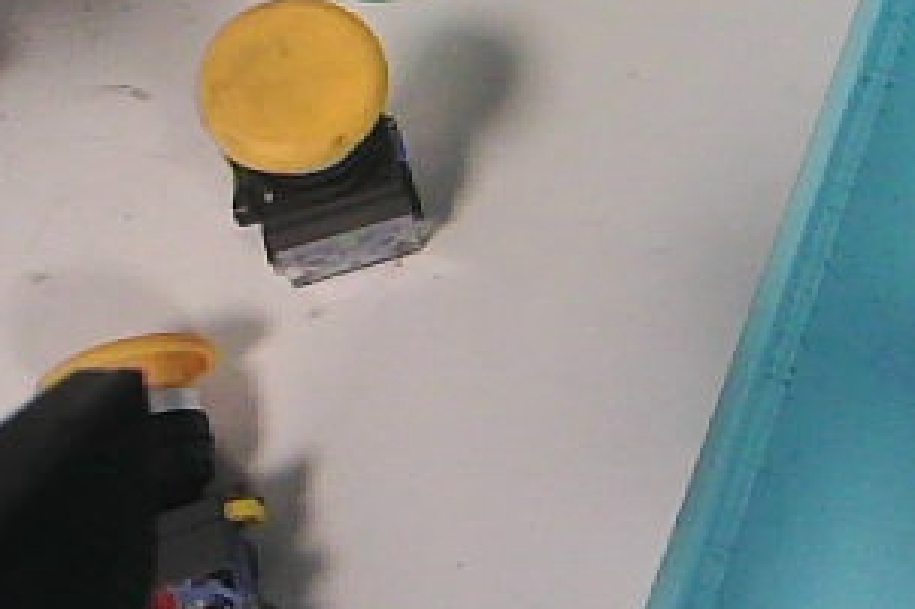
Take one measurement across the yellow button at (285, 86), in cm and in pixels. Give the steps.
Real size ≈ 3.7 cm
Edge pixels: (201, 86), (386, 86)
Size in the image = 386 - 201 = 185 px
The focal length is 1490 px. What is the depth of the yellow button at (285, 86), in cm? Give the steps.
Depth = focal length * real size / size in the image = 1490 * 3.7 / 185 = 29.8 cm
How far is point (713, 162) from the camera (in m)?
0.381
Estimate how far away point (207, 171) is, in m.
0.378
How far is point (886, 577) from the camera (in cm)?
33.1
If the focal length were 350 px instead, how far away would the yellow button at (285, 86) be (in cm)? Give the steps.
Depth = focal length * real size / size in the image = 350 * 3.7 / 185 = 7.0 cm
